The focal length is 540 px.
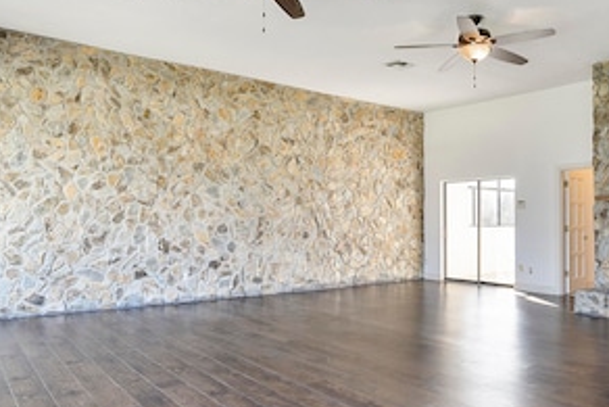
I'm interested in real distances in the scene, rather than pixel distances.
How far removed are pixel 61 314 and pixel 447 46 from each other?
5183 millimetres

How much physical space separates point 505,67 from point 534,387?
4.52 m

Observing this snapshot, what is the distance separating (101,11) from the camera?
18.7 feet

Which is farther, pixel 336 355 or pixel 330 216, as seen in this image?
pixel 330 216

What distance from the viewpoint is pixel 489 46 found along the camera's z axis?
4.86 m

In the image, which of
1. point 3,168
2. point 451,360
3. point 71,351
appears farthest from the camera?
point 3,168

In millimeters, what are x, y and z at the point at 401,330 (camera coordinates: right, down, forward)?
(1013, 1282, 5362)

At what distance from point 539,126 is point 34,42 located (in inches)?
257

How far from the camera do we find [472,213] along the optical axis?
9840 mm

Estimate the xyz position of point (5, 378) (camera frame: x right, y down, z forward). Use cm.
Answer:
(-199, 122, 423)

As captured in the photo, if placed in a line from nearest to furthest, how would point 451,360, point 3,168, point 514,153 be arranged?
point 451,360 → point 3,168 → point 514,153

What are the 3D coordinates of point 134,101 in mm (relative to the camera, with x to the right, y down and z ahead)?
(-1946, -1231, 7173)

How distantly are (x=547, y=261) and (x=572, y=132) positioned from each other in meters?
1.95

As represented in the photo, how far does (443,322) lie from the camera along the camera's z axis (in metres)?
5.72

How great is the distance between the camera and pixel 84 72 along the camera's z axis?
6.92 metres

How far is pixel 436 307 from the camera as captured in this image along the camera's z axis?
6.68 m

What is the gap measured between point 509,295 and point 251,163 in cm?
417

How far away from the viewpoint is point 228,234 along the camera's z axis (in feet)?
25.7

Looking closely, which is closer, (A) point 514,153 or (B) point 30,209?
(B) point 30,209

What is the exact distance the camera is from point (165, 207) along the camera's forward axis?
24.2ft

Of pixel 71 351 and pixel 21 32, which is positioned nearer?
pixel 71 351

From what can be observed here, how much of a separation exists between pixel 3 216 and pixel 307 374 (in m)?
4.18

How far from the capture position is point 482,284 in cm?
874
